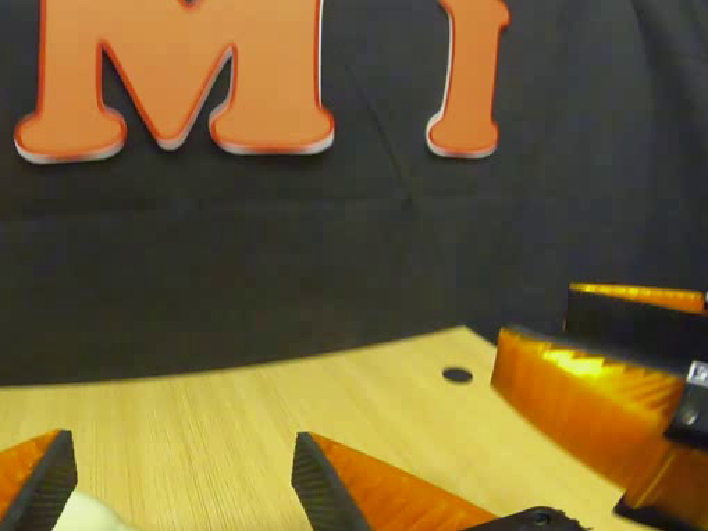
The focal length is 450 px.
The wooden table located at (x=189, y=438) has a depth from the camera of 19 inches.
The picture puts the point at (x=330, y=243) at a depth of 23 inches.
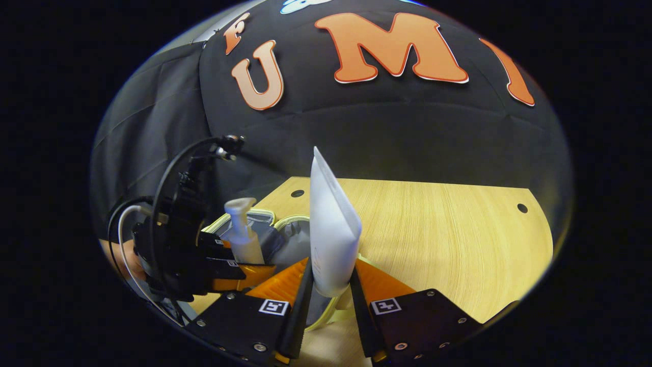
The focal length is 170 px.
The suitcase located at (x=286, y=229) has a depth from the camera of 15 inches.
The picture puts the point at (x=412, y=154) at a depth of 18 inches.
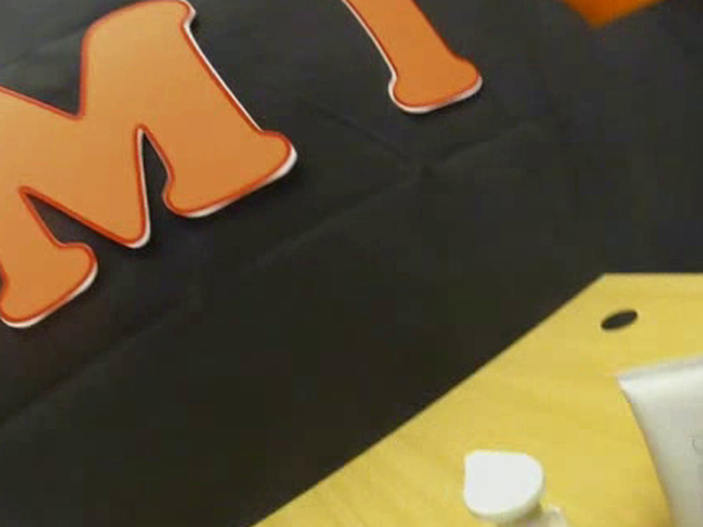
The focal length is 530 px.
The white tube located at (x=684, y=456) has a depth from the camera of 8 inches.
The picture puts the point at (x=530, y=488) at a depth of 7 inches.
